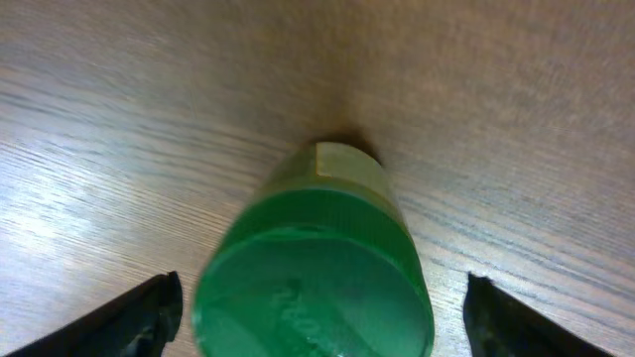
Question: please estimate depth for the surface at (325, 22)
Answer: Looks like 0.134 meters.

Question: What's the depth of the surface at (610, 230) in this frame?
Answer: I'd estimate 0.154 meters.

Question: The surface at (59, 104) and the surface at (423, 247): distance?
Answer: Just about 0.197 meters.

